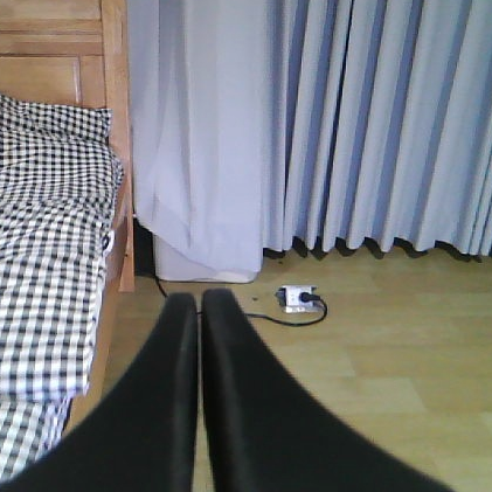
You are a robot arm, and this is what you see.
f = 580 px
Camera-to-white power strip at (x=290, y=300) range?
~175.9 cm

